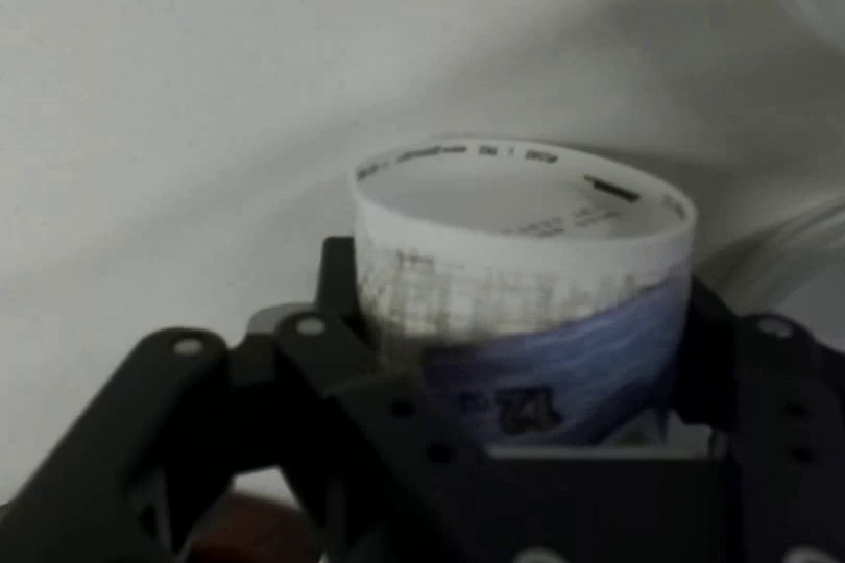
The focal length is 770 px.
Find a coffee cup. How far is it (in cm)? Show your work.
Position in the image: (525, 272)
Opposite edges: (358, 293), (690, 293)
Apparent span = 690 − 358 = 332 px
True span ≈ 5.6 cm
Distance = focal length × true span / apparent span = 770 × 5.6 / 332 = 13.0 cm
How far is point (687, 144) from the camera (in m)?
0.169
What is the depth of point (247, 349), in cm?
12.4
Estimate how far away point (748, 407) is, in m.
0.095
